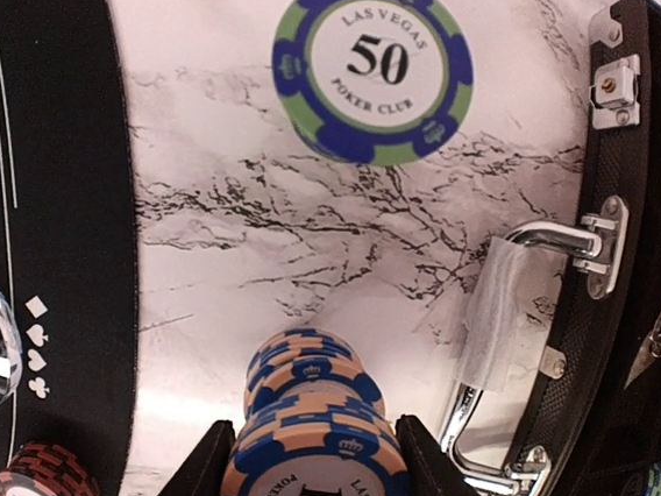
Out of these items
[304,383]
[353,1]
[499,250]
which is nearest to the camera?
[353,1]

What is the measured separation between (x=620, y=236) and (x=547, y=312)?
1.79 inches

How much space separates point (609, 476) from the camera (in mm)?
135

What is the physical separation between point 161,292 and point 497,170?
0.122 metres

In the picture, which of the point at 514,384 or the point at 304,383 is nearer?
the point at 304,383

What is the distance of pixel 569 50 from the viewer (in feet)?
0.431

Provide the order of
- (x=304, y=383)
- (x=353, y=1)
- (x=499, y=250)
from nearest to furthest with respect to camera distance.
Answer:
(x=353, y=1) < (x=304, y=383) < (x=499, y=250)

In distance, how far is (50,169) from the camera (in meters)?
0.108

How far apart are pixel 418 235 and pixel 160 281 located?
86mm

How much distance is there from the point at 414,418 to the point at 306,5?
0.093 m

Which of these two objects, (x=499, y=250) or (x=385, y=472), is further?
(x=499, y=250)

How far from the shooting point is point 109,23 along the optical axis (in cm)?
10.5

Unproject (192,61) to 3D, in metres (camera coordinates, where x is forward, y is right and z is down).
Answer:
(0.113, -0.044, -0.059)

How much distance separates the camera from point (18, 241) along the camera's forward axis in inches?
4.29

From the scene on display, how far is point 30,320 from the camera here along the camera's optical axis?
0.370ft

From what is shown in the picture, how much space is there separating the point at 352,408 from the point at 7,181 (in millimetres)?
131

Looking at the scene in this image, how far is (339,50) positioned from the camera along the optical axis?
0.220 ft

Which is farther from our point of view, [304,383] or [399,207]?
[399,207]

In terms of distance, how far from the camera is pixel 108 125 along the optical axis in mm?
110

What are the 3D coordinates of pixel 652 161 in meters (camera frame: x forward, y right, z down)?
(0.104, 0.110, -0.028)

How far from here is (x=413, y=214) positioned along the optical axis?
130 mm

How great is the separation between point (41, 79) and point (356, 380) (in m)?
0.140

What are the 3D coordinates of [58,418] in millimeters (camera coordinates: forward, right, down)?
(118, -102, 66)
